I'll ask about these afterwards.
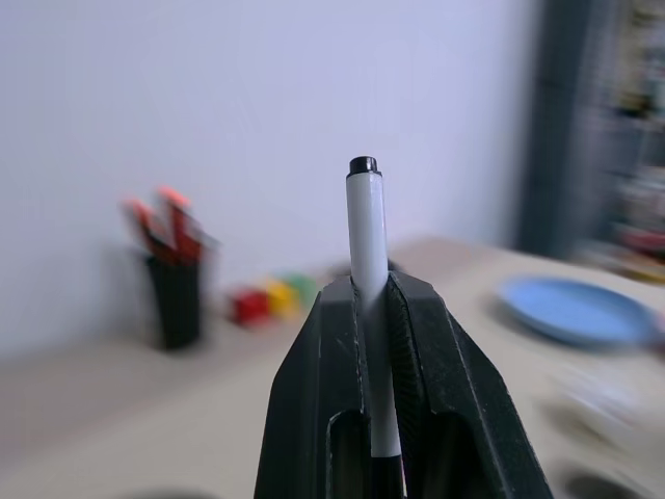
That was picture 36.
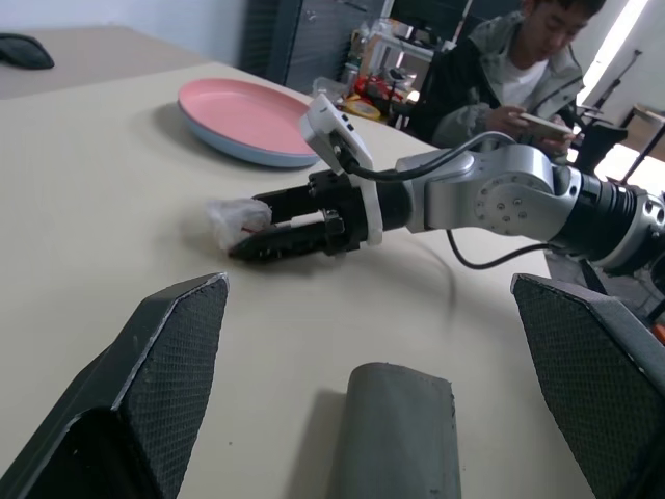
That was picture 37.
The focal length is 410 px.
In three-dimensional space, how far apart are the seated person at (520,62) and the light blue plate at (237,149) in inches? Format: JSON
{"estimate_in": 38.0}
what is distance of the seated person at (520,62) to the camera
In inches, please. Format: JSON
{"estimate_in": 42.5}
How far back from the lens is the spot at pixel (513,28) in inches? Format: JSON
{"estimate_in": 41.6}
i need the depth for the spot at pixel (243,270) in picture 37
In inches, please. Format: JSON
{"estimate_in": 11.9}
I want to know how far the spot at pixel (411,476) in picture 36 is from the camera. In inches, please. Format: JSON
{"estimate_in": 2.6}
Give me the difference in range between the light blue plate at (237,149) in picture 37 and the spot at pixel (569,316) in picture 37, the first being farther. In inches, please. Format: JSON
{"estimate_in": 13.6}
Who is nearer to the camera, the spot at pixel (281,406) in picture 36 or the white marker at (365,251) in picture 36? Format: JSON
{"estimate": "spot at pixel (281,406) in picture 36"}
